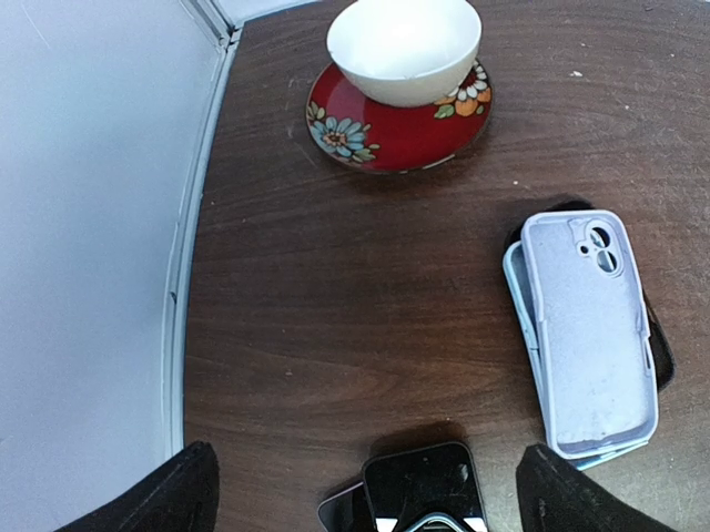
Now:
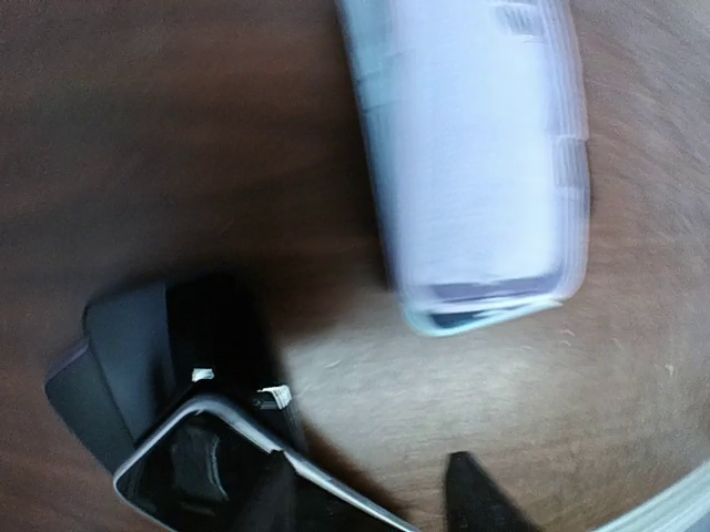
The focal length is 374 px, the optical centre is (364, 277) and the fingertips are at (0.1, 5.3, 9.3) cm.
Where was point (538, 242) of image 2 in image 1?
[631, 407]
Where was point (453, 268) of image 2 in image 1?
[575, 433]
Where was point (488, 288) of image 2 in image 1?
[602, 441]
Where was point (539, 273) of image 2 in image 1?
[634, 426]
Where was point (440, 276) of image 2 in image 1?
[572, 438]
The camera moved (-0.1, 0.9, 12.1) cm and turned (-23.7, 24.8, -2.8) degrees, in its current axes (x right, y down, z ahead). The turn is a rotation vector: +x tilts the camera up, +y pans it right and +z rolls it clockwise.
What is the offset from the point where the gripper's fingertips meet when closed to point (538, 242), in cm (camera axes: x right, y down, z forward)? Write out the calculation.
Same point in image 1: (631, 407)
Lens distortion: too large to triangulate
Estimated depth ≈ 14.2 cm
Right of the camera ≈ 7.1 cm
Down from the camera ≈ -1.5 cm
Offset = (right, down, depth) − fingertips = (7.1, -1.5, 14.2) − (0.1, 5.3, 9.3) = (7.0, -6.8, 4.9) cm
Is that point where the fingertips would close? no
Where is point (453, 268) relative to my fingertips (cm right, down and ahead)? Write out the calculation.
Same point in image 1: (575, 433)
Lens distortion: too large to triangulate
Estimated depth ≈ 13.5 cm
Right of the camera = (x − centre x) × depth / focal length = (453 − 364) × 13.5 / 374 = 3.2 cm
Down from the camera = (y − centre y) × depth / focal length = (268 − 277) × 13.5 / 374 = -0.3 cm
Offset = (right, down, depth) − fingertips = (3.2, -0.3, 13.5) − (0.1, 5.3, 9.3) = (3.1, -5.6, 4.2) cm
Is that point where the fingertips would close? no
